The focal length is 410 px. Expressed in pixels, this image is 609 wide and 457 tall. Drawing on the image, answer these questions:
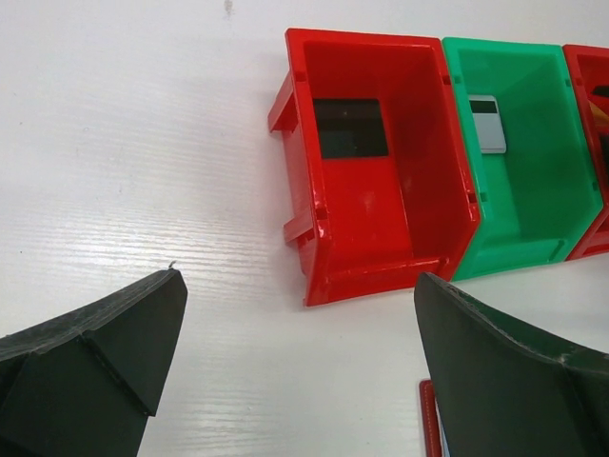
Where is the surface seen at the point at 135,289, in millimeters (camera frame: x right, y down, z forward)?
(-49, 18, 119)

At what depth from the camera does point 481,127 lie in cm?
38.6

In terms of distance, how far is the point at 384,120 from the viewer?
365 millimetres

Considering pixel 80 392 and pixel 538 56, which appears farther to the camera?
pixel 538 56

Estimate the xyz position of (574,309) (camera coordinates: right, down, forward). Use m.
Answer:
(0.260, 0.078, 0.390)

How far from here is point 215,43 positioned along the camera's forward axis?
33.4 centimetres

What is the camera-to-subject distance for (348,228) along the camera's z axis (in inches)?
13.21

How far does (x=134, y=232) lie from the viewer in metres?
0.288

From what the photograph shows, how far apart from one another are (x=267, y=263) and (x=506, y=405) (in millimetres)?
244

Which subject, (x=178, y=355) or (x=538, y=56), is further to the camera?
(x=538, y=56)

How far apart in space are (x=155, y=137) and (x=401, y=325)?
0.239 meters

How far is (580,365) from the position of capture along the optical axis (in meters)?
0.065

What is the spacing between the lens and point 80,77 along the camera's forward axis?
298 millimetres

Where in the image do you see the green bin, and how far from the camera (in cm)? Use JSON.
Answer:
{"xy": [535, 205], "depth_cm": 36.7}

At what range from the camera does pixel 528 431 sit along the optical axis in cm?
6.9

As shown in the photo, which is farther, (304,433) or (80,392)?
(304,433)

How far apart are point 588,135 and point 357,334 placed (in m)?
0.244

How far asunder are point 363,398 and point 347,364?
2.9cm

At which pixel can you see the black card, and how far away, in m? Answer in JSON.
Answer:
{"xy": [351, 129], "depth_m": 0.353}
